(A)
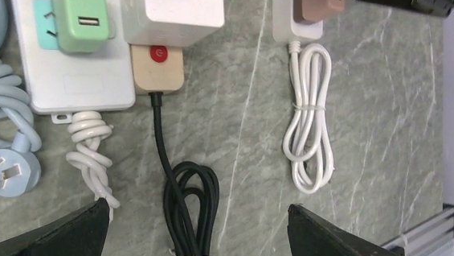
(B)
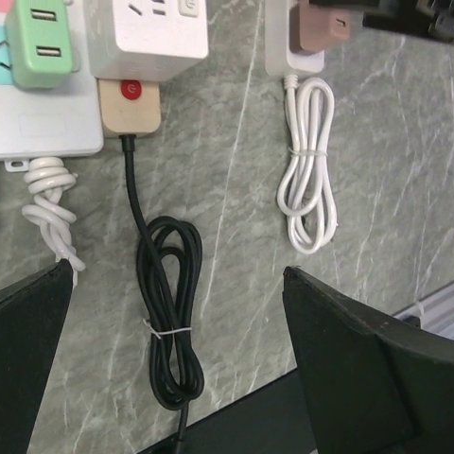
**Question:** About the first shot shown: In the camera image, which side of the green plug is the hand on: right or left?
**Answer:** right

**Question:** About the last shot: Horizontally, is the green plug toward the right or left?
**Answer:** left

